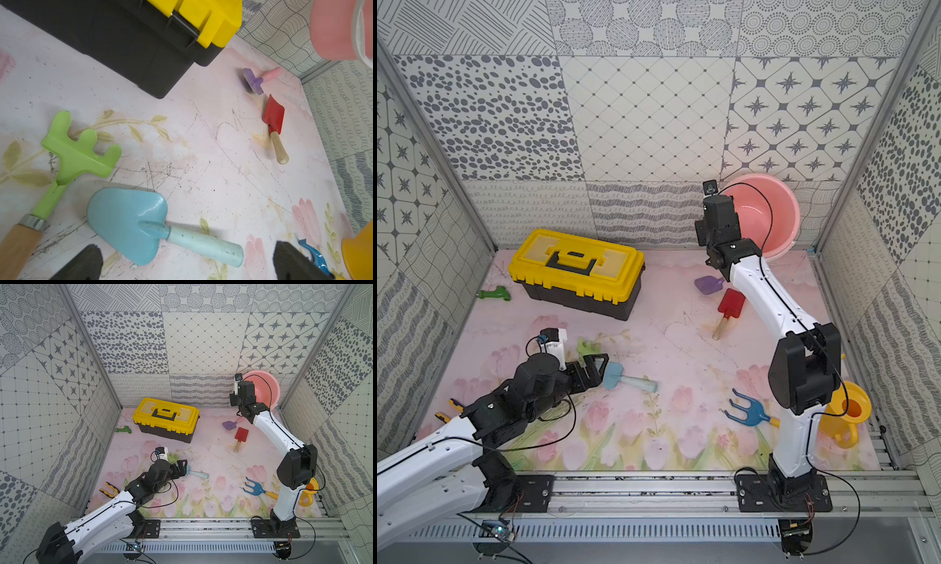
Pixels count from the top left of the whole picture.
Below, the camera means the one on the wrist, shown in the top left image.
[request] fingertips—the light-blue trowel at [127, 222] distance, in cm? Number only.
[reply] 12.7
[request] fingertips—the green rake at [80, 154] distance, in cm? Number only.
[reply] 16.0
